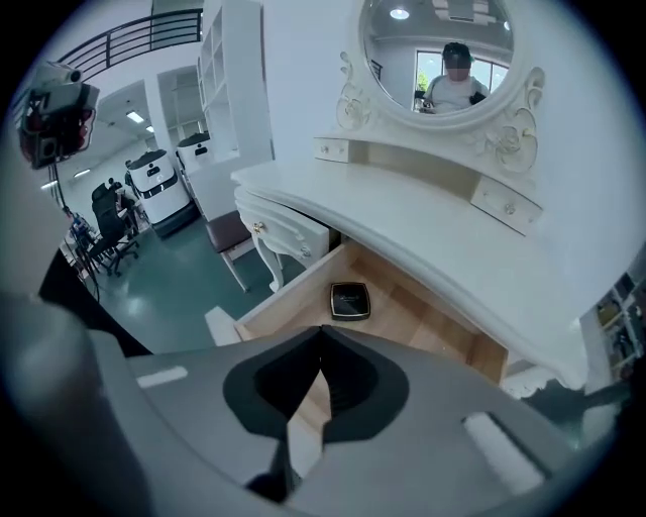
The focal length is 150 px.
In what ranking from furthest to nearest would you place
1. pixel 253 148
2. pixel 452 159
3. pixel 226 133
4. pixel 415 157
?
1. pixel 226 133
2. pixel 253 148
3. pixel 415 157
4. pixel 452 159

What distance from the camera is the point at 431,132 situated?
315mm

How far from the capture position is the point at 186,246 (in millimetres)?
1399

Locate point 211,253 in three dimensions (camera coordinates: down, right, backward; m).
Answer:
(-0.013, -1.094, -1.303)

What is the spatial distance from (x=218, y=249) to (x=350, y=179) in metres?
0.73

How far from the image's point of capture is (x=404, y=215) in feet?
0.75

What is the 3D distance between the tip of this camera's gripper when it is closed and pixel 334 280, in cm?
19.6

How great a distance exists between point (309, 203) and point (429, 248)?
204 millimetres

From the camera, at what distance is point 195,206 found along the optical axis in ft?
5.72

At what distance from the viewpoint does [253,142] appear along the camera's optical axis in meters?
0.86

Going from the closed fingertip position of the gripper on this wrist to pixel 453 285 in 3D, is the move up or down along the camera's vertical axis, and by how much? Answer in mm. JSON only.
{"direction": "up", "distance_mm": 20}

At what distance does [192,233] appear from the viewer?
1.57 meters

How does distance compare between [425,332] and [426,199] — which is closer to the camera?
[425,332]

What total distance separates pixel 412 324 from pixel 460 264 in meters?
0.14

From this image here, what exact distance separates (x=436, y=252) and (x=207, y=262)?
1619mm

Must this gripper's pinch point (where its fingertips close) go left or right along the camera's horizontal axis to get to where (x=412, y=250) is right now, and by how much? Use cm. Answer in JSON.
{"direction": "right", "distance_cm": 11.6}

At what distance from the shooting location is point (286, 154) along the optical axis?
909mm

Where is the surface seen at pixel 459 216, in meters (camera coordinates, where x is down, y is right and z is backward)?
(-0.075, 0.266, -0.232)

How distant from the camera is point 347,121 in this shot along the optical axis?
0.47 meters

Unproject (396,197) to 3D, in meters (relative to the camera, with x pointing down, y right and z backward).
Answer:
(-0.116, 0.147, -0.278)

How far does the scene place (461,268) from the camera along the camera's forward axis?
0.15 m

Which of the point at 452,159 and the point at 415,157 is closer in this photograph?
the point at 452,159

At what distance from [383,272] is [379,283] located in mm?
28

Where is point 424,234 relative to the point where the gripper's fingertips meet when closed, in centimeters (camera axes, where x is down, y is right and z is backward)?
(-8.2, 15.1, -8.5)

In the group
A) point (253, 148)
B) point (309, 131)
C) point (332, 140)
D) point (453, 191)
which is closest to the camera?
point (453, 191)

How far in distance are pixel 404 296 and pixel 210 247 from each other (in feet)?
5.66
